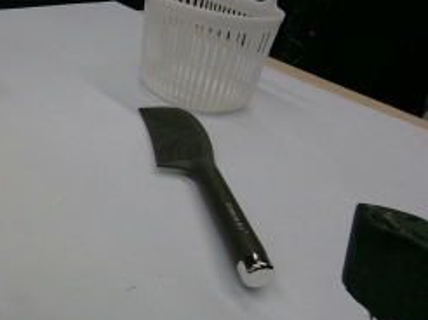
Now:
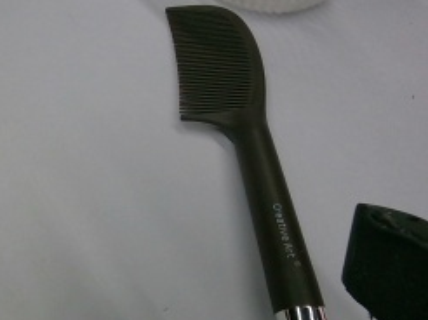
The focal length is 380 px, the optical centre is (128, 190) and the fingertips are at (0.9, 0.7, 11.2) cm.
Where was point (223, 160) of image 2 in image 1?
[190, 192]
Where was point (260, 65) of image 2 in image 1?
[206, 136]
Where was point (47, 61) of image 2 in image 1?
[55, 136]
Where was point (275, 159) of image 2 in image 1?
[225, 183]
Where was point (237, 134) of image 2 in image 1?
[197, 174]
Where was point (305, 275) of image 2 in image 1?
[251, 238]
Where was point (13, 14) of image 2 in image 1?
[27, 110]
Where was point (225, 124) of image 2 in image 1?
[188, 168]
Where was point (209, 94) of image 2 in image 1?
[174, 151]
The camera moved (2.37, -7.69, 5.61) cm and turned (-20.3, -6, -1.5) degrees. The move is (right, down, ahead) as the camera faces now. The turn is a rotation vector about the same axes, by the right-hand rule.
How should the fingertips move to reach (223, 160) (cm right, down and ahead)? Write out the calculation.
Same point in image 1: (190, 192)
Lens distortion: small
With the camera's turn undone = (190, 192) rotated by (20.3, 6, 1.5) degrees = (239, 52)
Shift in y = 52 - 160 = -108 px
Pixels from centre = 52 - 190 = -138 px
Depth = (focal length * move down - pixels from centre * move ahead) / shift = (380 * (-7.69) - (-138) * 5.61) / (-108) = (-2922.2 - (-774.18)) / (-108) = -2148.02 / (-108) = 19.9 cm
Right of the camera = (x - centre x) * depth / focal length = (223 - 128) * 19.9 / 380 = 5.0 cm
Down from the camera = (y - centre y) * depth / focal length = (160 - 190) * 19.9 / 380 = -1.6 cm
From the fingertips = (right, down, depth) - fingertips = (5.0, -1.6, 19.9) - (0.9, 0.7, 11.2) = (4.1, -2.3, 8.7) cm
If I closed now, would that point be between the fingertips? no
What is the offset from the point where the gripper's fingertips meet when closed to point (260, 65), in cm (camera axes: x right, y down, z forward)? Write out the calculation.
Same point in image 1: (206, 136)
Lens distortion: small
With the camera's turn undone = (206, 136) rotated by (20.3, 6, 1.5) degrees = (265, -17)
Shift in y = -17 - 65 = -82 px
Pixels from centre = -17 - 190 = -207 px
Depth = (focal length * move down - pixels from centre * move ahead) / shift = (380 * (-7.69) - (-207) * 5.61) / (-82) = (-2922.2 - (-1161.27)) / (-82) = -1760.93 / (-82) = 21.5 cm
Right of the camera = (x - centre x) * depth / focal length = (260 - 128) * 21.5 / 380 = 7.5 cm
Down from the camera = (y - centre y) * depth / focal length = (65 - 190) * 21.5 / 380 = -7.1 cm
From the fingertips = (right, down, depth) - fingertips = (7.5, -7.1, 21.5) - (0.9, 0.7, 11.2) = (6.6, -7.8, 10.3) cm
If I closed now, would that point be between the fingertips? no
